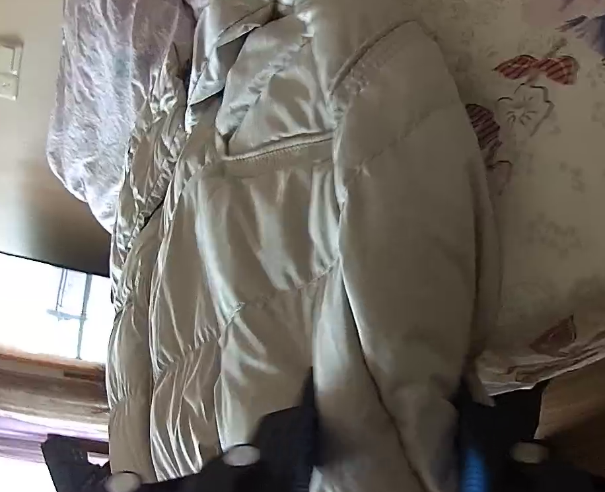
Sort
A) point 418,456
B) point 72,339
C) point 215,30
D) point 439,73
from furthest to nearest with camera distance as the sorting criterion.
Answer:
point 72,339 > point 215,30 > point 439,73 > point 418,456

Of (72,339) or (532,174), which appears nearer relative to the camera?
(532,174)

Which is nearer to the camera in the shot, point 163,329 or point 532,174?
point 532,174

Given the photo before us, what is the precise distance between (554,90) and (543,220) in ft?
0.119

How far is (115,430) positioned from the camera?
1.029 feet

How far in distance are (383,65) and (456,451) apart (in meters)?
0.104

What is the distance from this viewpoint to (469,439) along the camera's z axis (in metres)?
0.074

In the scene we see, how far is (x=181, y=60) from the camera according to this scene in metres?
0.375

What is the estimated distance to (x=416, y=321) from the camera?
0.282 feet

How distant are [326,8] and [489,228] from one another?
9.7cm

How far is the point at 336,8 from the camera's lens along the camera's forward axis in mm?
125

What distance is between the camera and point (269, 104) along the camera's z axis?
0.523 ft

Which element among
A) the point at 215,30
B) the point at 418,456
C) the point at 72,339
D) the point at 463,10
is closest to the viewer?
the point at 418,456

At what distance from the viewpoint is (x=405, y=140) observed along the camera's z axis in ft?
0.312

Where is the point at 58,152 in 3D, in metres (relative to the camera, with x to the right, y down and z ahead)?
(-0.626, -0.239, 0.874)

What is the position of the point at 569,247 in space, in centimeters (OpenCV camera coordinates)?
(5.9, -0.1, 7.7)

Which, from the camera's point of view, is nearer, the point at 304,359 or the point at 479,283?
the point at 479,283

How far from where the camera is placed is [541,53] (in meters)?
0.091

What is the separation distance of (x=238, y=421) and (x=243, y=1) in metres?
0.216

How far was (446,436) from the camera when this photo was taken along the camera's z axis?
8.1 cm

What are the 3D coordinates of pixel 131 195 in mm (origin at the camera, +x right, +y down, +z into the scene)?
(-182, -54, 400)

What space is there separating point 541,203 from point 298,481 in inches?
3.35

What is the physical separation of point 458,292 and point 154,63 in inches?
25.10
